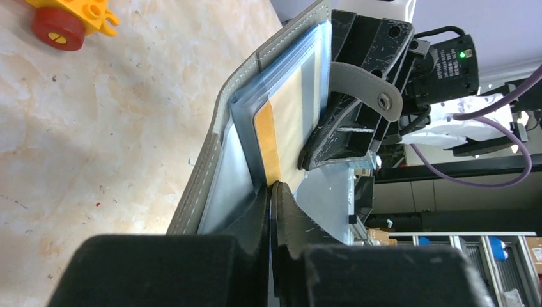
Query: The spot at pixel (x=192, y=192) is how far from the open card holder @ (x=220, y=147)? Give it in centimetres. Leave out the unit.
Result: 1.9
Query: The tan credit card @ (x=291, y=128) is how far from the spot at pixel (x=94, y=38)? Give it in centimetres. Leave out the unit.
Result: 18.8
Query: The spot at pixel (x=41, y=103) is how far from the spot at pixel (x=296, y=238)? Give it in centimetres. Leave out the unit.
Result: 19.6
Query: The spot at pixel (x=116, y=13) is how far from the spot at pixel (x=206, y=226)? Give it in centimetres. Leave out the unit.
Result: 22.9
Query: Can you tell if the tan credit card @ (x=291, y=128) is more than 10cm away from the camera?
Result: yes
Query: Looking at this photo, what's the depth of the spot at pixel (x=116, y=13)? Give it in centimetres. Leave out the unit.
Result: 23.5
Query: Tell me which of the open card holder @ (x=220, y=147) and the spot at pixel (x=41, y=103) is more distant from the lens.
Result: spot at pixel (x=41, y=103)
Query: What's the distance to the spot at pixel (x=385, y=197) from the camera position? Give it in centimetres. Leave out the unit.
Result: 442.0
